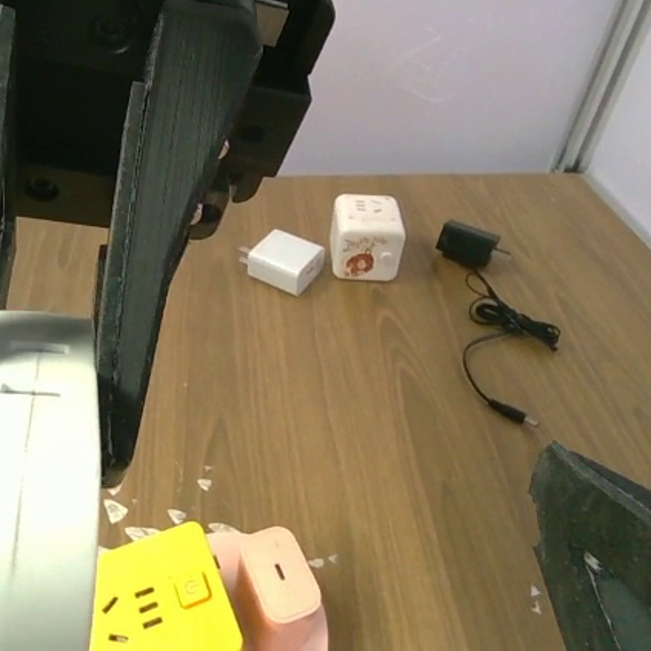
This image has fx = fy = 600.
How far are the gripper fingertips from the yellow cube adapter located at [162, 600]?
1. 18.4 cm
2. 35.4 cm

1

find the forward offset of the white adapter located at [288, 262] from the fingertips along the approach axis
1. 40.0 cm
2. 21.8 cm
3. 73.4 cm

1

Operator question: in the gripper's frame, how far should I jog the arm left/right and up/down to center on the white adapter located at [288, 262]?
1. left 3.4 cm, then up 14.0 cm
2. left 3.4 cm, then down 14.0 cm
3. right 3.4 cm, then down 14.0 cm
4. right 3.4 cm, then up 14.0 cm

3

